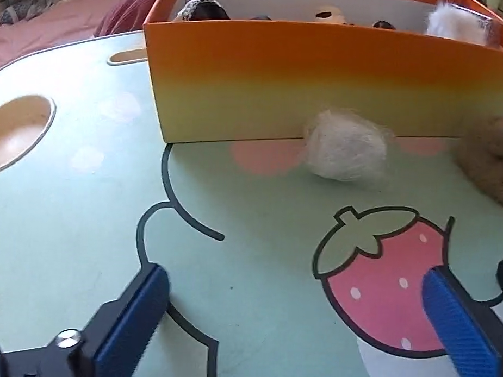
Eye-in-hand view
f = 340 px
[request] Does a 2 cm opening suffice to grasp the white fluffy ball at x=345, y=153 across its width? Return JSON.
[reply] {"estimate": false}
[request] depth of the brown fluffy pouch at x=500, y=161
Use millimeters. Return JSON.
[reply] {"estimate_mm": 156}
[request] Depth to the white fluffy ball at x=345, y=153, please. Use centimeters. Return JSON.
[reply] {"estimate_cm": 14.1}
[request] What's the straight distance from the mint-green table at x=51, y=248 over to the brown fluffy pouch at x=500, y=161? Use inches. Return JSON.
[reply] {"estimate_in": 8.9}
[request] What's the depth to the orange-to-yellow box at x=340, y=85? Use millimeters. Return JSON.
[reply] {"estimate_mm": 154}
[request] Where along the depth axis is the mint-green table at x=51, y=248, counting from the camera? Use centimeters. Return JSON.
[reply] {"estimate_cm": 12.0}
